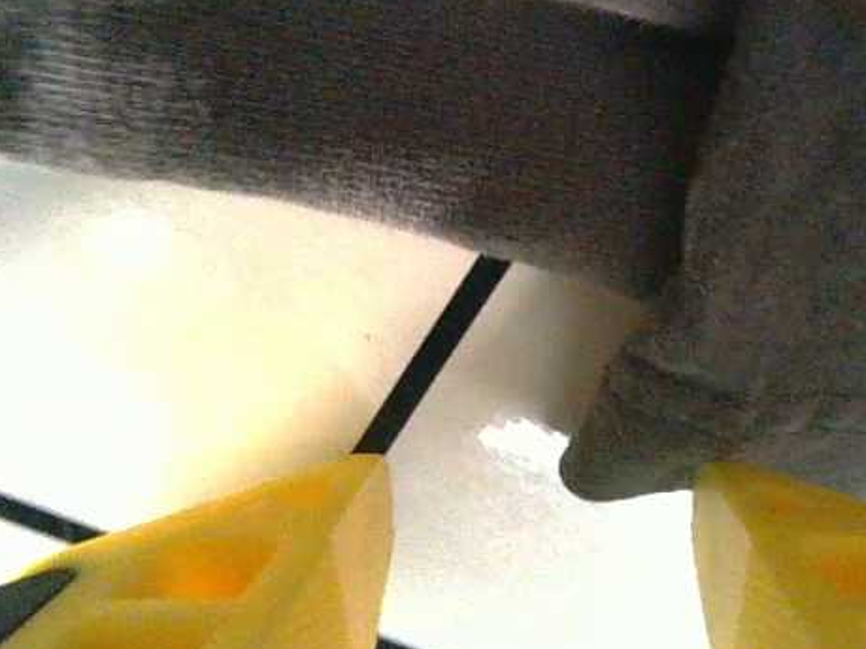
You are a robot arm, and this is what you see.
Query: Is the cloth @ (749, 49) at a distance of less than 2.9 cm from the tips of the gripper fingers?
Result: no
